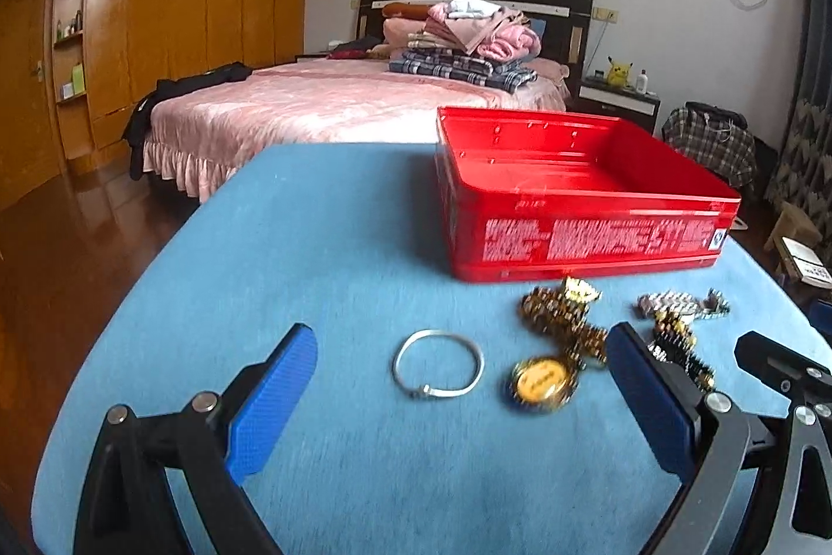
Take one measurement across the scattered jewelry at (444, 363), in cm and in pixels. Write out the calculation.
Real size ≈ 4.8 cm
Edge pixels: (392, 362), (484, 365)
Apparent size = √((484 - 392)² + (365 - 362)²) = 92 px
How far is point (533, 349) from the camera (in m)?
0.192
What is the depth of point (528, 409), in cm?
15.9
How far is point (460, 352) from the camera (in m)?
0.188
